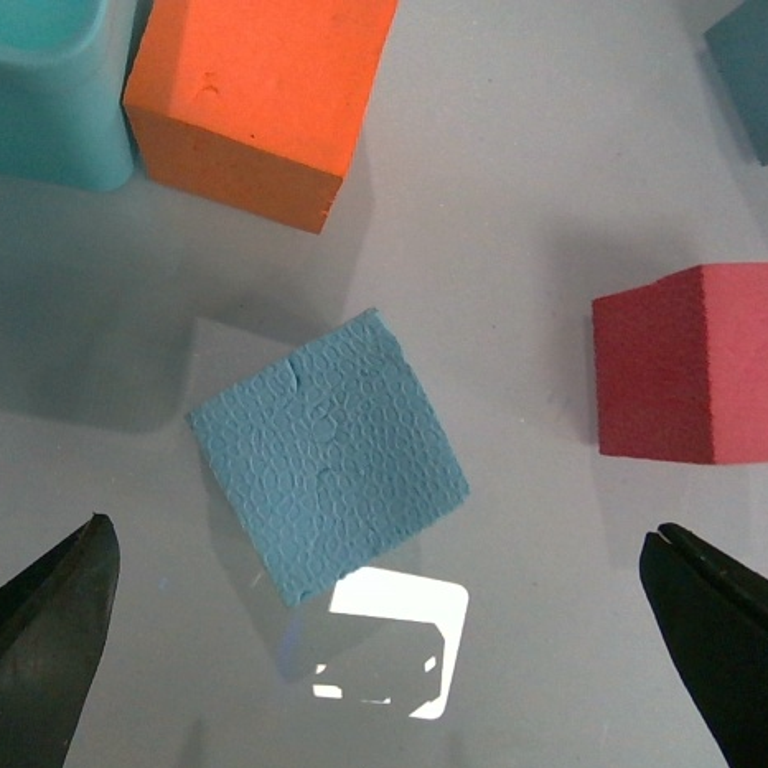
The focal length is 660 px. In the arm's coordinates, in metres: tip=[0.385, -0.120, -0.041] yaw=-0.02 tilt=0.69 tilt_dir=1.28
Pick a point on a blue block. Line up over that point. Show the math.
Blue block: pixel (328, 454)
Where the gripper would land: (289, 523)
Offset right in the picture ~ 0.010 m
Offset up in the picture ~ 0.017 m
Picture right, in the arm's axes = (cos(yaw), sin(yaw)) = (cos(-0.02), sin(-0.02)) = (1.000, -0.020)
Picture up, in the arm's axes = (-sin(yaw), cos(yaw)) = (0.020, 1.000)
Move = offset right * picture right + offset up * picture up = 0.010 * (1.000, -0.020) + 0.017 * (0.020, 1.000) = (0.010, 0.017) m
Goal = tip + move = (0.385, -0.120) + (0.010, 0.017) = (0.395, -0.103) m
Length of the move = sqrt(0.010**2 + 0.017**2) = 0.01972 m
Already lined up (within 0.02 m)? 0.01972 < 0.02, so yes
